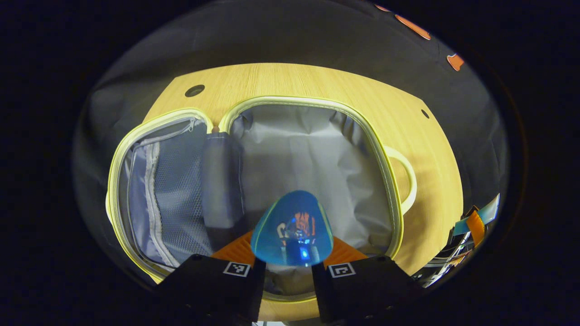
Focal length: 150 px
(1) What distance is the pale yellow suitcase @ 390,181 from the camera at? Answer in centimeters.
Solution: Close to 17.0 cm.
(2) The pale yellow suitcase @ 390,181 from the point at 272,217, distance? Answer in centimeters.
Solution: 17.3 cm
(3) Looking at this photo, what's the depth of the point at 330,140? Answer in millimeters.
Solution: Depth: 250 mm.
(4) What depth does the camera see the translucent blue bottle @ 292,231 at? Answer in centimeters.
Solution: Around 8.7 cm.
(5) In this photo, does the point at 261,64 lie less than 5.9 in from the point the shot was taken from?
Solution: no
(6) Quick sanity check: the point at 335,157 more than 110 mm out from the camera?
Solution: yes
